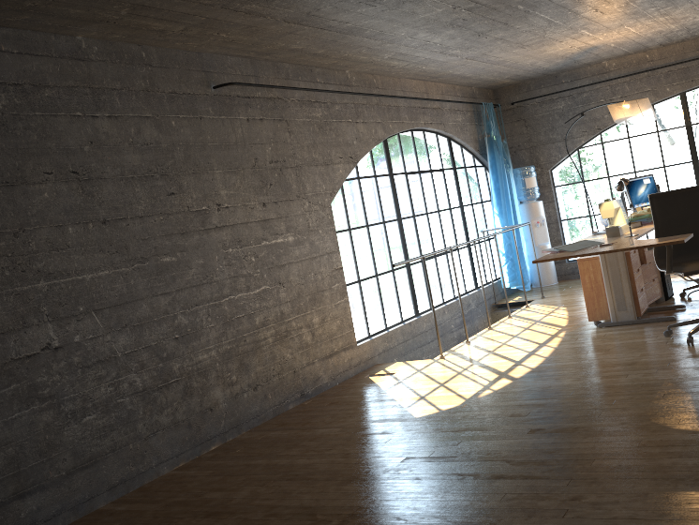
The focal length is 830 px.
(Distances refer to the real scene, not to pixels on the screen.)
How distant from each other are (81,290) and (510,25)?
3952mm

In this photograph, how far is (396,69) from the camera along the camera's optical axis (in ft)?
24.9

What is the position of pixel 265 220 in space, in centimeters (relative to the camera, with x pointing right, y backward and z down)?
(-60, -590, -30)

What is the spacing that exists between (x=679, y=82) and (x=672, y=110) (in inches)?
597

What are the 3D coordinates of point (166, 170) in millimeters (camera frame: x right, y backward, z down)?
(-1128, -5100, -571)

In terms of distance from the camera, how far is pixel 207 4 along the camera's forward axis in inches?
175

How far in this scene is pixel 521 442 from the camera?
4.08 meters

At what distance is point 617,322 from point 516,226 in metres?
2.21

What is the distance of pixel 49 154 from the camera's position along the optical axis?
4.36 metres

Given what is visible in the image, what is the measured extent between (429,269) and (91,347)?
28566mm

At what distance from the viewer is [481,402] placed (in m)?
5.01

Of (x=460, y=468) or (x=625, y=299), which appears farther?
(x=625, y=299)

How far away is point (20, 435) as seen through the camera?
4.03m

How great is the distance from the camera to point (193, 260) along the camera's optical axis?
5.21m

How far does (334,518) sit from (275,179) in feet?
10.0

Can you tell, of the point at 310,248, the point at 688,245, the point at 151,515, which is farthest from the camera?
the point at 310,248

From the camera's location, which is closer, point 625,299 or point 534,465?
point 534,465

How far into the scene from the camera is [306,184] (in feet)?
21.0

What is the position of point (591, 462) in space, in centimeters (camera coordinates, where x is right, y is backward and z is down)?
(105, -361, 86)

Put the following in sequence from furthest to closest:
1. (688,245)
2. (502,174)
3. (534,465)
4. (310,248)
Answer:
(502,174), (310,248), (688,245), (534,465)

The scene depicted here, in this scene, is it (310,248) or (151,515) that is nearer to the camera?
(151,515)

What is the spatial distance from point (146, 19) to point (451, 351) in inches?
147

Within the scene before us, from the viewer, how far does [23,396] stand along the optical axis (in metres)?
4.07
